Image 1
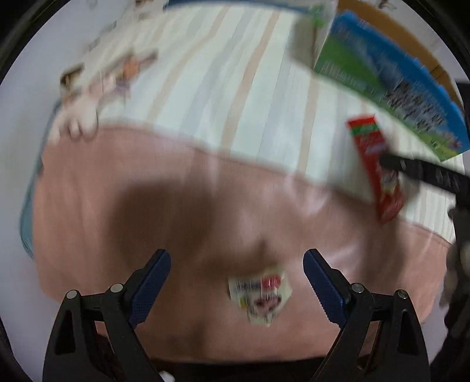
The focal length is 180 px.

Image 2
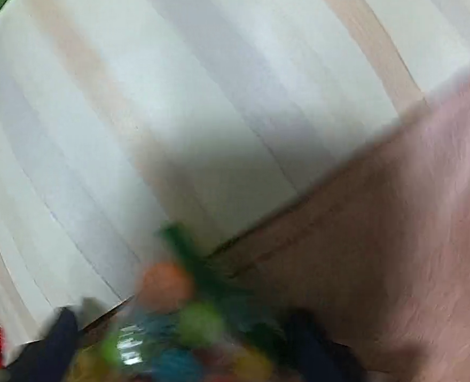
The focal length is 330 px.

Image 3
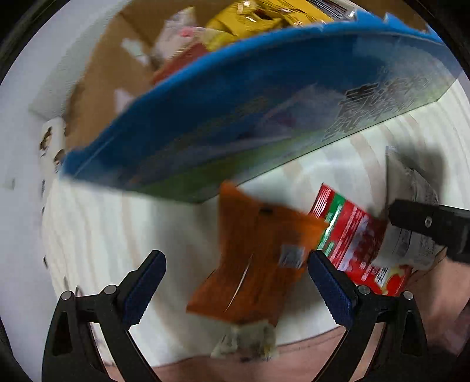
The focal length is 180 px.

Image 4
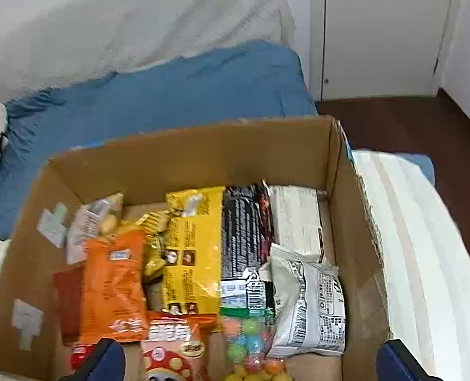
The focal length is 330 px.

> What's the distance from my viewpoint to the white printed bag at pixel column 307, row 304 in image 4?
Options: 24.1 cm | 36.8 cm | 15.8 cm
24.1 cm
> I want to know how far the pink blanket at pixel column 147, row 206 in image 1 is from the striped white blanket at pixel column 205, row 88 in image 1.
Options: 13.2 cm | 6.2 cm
13.2 cm
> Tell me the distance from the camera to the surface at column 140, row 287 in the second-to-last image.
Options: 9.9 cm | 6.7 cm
6.7 cm
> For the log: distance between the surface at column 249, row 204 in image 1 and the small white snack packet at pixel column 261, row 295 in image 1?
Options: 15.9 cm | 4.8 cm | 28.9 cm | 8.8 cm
8.8 cm
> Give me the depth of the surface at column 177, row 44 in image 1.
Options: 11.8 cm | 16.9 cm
16.9 cm
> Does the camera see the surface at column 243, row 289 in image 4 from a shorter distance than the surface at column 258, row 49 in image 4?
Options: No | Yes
Yes
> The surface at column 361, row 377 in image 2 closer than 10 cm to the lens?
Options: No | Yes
Yes
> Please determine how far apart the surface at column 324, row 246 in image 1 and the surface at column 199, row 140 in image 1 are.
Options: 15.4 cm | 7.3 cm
15.4 cm
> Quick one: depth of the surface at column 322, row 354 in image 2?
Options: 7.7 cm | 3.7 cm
7.7 cm
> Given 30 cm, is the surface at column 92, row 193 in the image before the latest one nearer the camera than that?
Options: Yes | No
Yes
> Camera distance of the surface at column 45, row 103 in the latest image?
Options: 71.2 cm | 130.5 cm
130.5 cm
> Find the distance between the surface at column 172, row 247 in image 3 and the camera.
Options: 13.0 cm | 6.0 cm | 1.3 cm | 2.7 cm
13.0 cm
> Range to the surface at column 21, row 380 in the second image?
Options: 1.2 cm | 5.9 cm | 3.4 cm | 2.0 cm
5.9 cm
